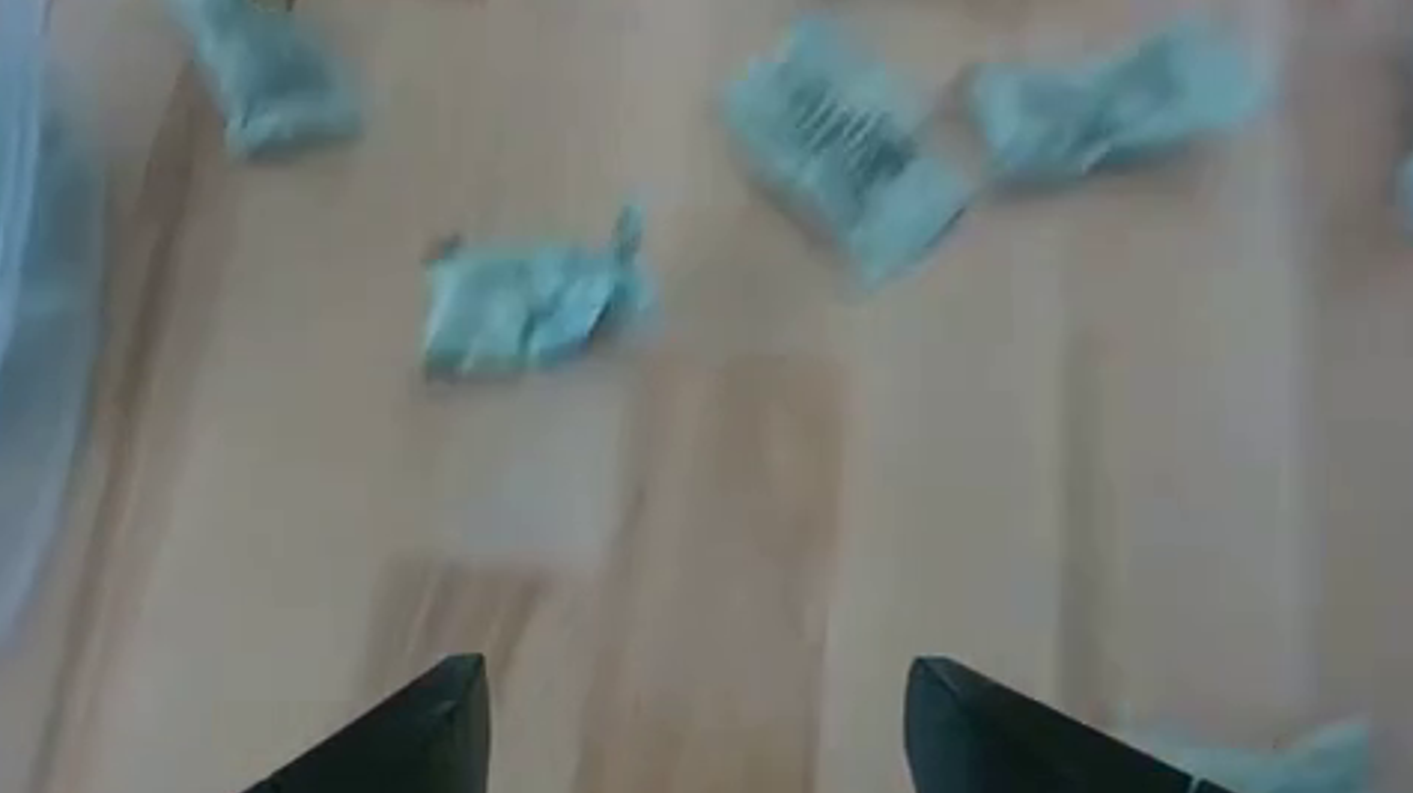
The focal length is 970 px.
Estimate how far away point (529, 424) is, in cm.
19.1
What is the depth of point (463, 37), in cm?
21.3
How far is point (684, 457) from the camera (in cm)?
18.9
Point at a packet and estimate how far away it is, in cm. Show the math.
Pixel: (532, 299)
Opposite edges: (427, 317), (644, 278)
Apparent size = sqrt((644 - 427)^2 + (317 - 278)^2) = 220 px
True size: about 4.3 cm
Distance = focal length * true size / apparent size = 970 * 4.3 / 220 = 19.0 cm
